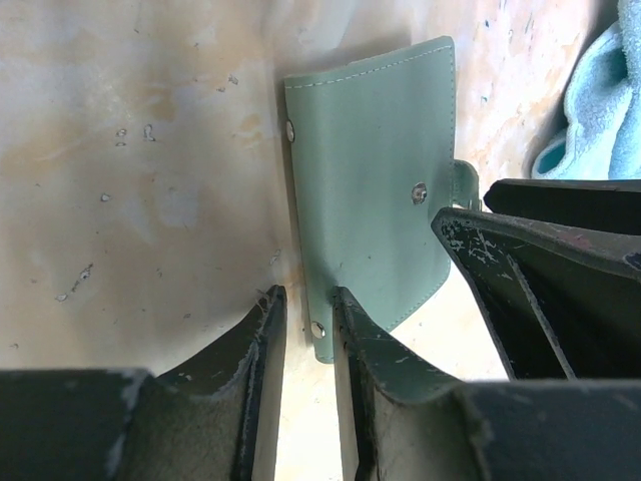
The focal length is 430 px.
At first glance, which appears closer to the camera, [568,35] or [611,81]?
[568,35]

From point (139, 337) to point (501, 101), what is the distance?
209mm

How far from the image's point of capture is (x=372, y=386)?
79 millimetres

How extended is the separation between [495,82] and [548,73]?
0.216ft

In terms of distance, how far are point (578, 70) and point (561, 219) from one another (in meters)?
0.184

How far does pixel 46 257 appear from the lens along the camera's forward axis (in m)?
0.097

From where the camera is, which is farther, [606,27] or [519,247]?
[606,27]

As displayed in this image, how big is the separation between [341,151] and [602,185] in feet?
0.293

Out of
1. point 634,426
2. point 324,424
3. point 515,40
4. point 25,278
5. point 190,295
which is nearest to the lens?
point 634,426

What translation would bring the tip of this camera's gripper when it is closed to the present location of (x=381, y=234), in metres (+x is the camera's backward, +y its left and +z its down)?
(-0.009, -0.027, -0.021)

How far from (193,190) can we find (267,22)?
0.171ft

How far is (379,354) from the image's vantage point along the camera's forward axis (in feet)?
0.305

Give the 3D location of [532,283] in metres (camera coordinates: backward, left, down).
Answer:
(-0.137, -0.066, 0.013)

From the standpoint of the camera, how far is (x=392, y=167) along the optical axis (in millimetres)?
152

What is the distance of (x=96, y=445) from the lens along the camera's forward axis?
0.033 meters

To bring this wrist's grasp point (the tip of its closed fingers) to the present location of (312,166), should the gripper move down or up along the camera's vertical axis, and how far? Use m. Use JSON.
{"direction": "up", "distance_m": 0.042}

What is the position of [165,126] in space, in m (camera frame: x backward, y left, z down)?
(-0.109, 0.040, -0.029)

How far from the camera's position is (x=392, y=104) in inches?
5.67

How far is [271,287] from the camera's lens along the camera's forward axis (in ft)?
0.493

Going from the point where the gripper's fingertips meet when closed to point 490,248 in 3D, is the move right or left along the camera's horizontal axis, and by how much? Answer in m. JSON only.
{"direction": "right", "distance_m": 0.062}

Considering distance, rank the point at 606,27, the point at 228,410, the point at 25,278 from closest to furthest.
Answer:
the point at 228,410, the point at 25,278, the point at 606,27

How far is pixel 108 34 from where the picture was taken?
0.309ft

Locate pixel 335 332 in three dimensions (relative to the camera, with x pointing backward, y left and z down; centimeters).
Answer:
(-15.0, -0.5, 3.2)

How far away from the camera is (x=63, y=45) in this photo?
0.089 m

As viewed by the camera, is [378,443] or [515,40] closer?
[378,443]

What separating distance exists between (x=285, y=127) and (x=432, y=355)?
175 mm

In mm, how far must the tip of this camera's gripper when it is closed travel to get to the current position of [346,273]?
16
